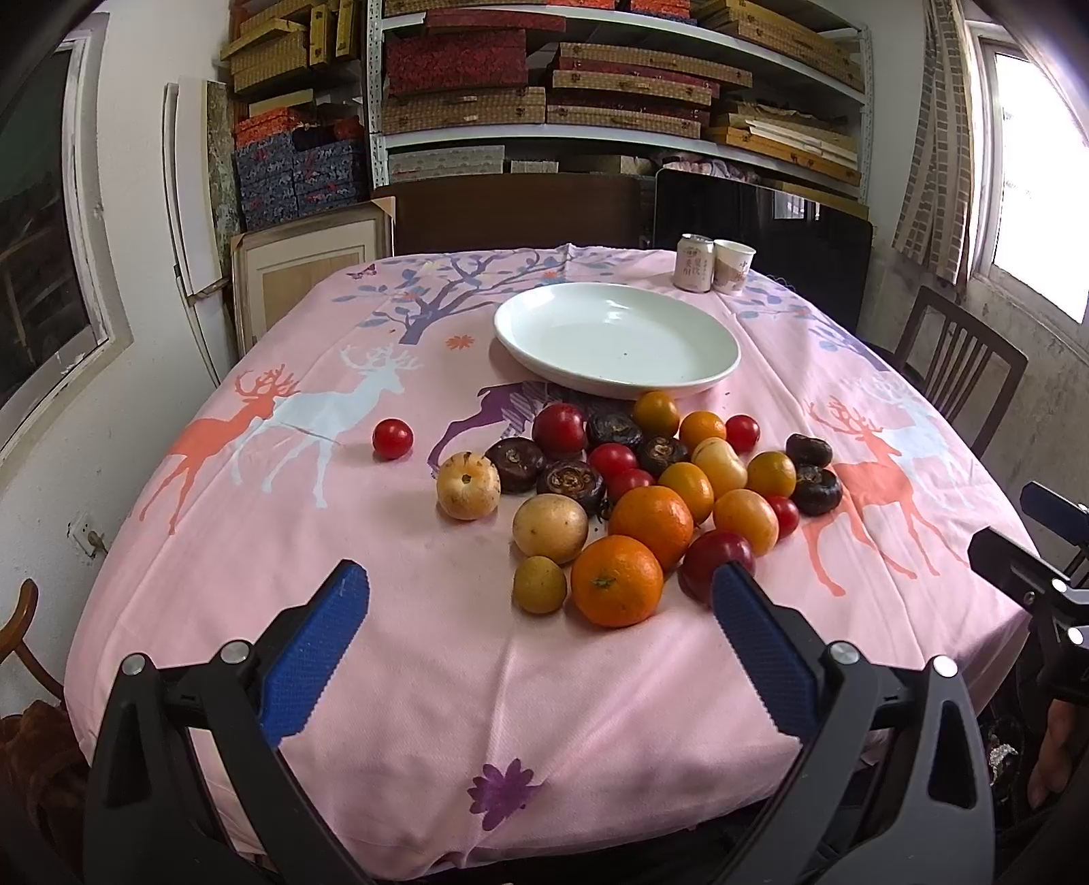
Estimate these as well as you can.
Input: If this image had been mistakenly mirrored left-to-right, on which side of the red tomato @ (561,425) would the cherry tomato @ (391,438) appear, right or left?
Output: right
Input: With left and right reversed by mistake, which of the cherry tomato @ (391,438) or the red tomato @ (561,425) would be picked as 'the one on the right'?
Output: the cherry tomato
